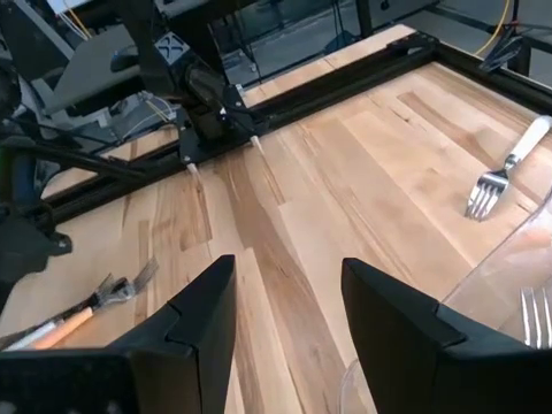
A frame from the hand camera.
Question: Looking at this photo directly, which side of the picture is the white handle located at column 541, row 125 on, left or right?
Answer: right

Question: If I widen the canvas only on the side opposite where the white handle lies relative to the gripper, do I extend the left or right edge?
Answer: left

